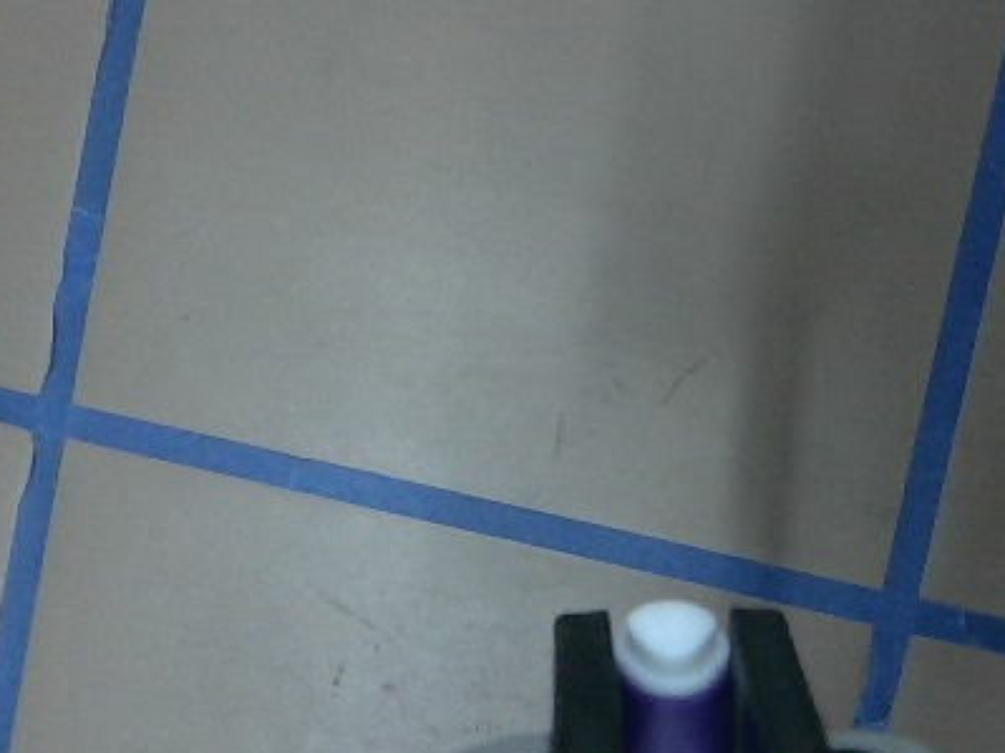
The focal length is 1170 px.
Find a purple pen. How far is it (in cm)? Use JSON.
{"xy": [668, 645], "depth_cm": 14.6}
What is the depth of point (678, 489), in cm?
32.2
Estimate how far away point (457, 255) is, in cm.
32.2
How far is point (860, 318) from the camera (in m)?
0.316
